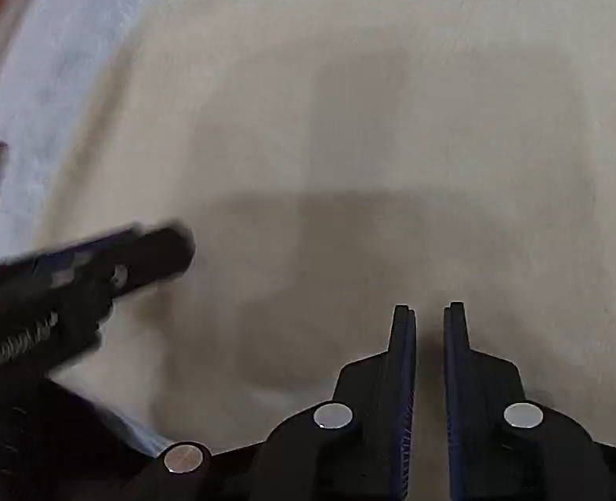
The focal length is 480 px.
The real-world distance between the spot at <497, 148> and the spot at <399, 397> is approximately 9.7 centimetres.
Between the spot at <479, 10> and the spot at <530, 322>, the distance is 12.5 centimetres.
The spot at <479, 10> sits 17.0 centimetres from the camera.
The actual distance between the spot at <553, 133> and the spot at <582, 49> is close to 3.7 centimetres.
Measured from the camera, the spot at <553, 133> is 14.2 centimetres away.
